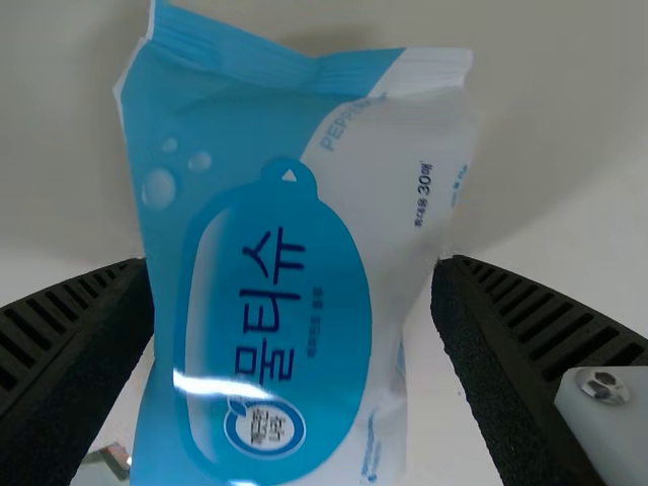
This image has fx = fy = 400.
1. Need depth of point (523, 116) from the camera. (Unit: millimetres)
135 mm or so.
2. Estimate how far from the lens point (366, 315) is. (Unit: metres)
Roughly 0.094 m.
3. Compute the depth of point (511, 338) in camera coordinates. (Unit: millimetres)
That's 79 mm.
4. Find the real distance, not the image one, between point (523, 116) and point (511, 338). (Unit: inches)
It comes to 3.5 in.
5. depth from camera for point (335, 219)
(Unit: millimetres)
About 90 mm from the camera.
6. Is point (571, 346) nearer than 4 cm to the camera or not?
no
